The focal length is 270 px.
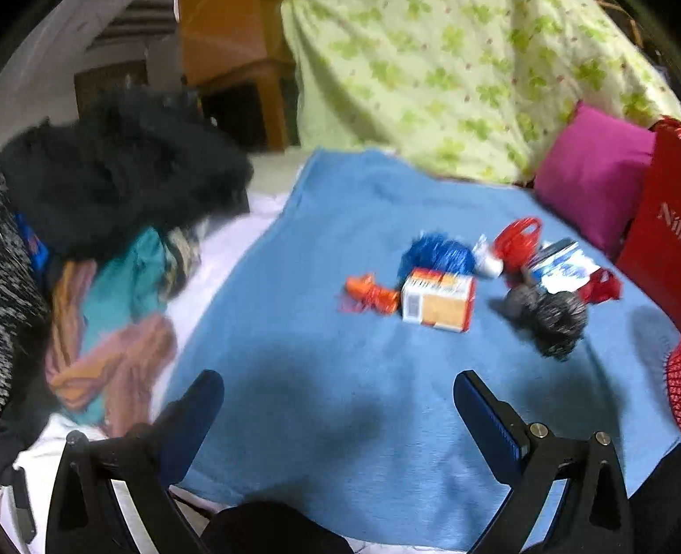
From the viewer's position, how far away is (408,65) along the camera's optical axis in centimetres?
74.0

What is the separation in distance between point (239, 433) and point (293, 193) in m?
0.545

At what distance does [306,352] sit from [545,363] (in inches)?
11.18

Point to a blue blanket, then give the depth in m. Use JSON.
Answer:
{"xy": [320, 265], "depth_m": 0.420}

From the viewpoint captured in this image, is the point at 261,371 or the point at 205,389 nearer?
the point at 205,389

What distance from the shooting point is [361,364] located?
0.275 meters

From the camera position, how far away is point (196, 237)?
0.545m

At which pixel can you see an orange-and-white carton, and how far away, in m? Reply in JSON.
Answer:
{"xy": [439, 301], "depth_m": 0.283}

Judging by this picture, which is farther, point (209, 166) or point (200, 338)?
point (209, 166)

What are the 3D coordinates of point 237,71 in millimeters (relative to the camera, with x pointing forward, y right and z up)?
(708, -361, 747)

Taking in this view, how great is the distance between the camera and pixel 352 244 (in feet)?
1.512

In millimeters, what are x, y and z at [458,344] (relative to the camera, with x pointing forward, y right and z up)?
(278, 134, -75)

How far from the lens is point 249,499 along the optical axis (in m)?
0.172

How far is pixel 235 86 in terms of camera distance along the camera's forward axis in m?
0.751

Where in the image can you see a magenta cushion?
[593, 173]

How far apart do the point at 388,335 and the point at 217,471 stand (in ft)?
0.790

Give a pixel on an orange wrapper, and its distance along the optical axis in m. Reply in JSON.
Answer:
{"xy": [368, 296], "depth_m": 0.335}

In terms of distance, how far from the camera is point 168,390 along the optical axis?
26.5 cm

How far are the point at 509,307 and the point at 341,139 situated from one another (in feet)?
3.039

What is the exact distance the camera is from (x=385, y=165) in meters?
0.655

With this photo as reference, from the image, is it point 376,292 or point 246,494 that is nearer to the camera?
point 246,494

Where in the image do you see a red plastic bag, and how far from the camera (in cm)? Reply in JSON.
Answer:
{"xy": [518, 243], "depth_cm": 31.1}

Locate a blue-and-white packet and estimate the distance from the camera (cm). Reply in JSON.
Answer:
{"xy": [563, 265], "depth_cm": 27.0}
